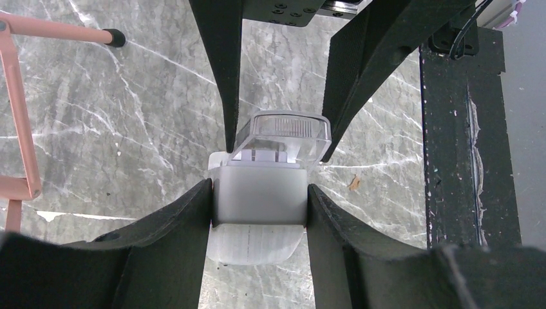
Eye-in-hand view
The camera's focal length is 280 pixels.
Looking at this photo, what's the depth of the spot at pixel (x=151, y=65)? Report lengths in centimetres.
33.1 cm.
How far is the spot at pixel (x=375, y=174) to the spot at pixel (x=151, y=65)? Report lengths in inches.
11.8 in.
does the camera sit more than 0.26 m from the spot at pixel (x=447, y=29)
Yes.
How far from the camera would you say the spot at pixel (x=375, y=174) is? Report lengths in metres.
0.334 m.
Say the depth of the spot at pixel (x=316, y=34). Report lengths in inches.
14.4 in.
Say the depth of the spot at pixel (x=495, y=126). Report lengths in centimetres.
36.3 cm.
